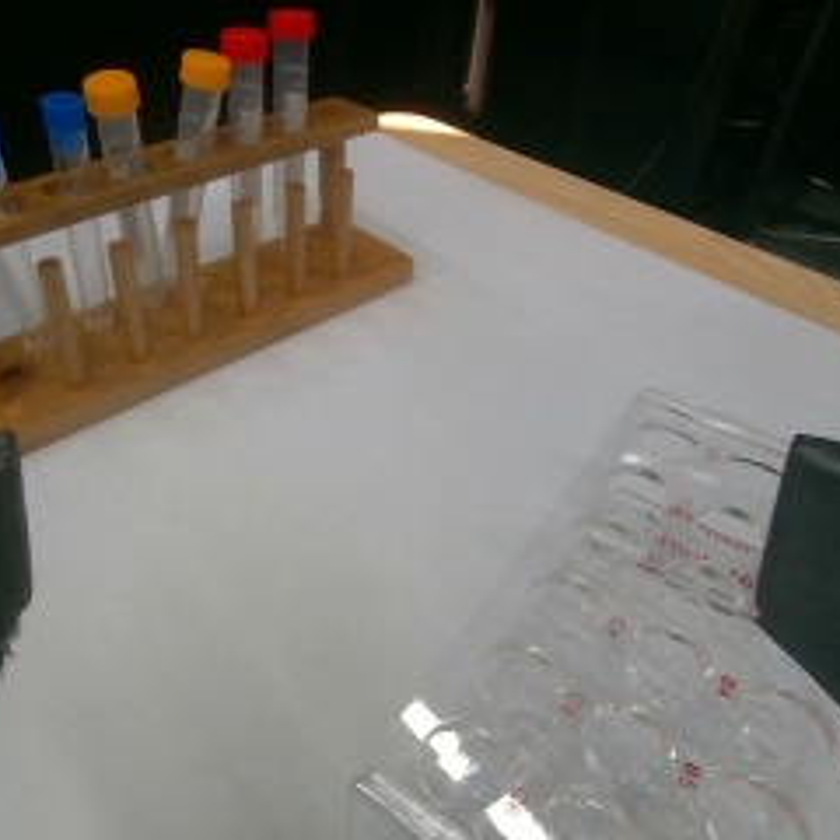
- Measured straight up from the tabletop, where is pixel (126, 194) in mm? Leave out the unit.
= 83
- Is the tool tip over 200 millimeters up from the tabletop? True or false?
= False
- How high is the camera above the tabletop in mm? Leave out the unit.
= 217
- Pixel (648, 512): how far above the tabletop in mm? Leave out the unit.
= 68
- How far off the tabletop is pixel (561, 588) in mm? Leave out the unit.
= 68
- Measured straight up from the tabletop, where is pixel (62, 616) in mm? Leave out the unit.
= 0
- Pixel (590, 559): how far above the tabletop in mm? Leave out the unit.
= 68
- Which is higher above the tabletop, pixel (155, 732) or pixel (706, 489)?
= pixel (706, 489)
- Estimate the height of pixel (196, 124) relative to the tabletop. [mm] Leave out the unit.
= 98
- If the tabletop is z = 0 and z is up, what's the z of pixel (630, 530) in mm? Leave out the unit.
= 68
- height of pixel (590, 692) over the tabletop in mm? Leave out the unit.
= 68
